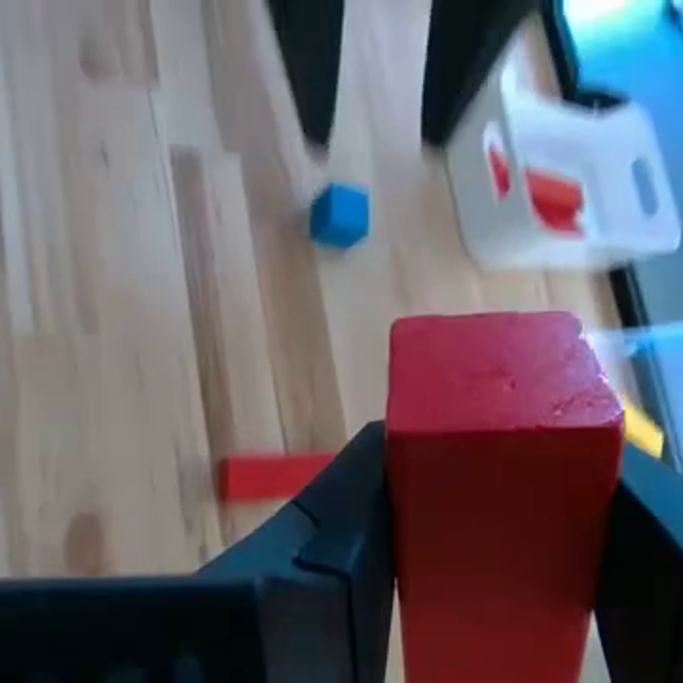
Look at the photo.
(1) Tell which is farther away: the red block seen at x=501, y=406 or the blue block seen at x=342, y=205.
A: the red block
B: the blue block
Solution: B
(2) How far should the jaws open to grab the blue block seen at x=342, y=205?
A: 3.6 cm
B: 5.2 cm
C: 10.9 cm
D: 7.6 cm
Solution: A
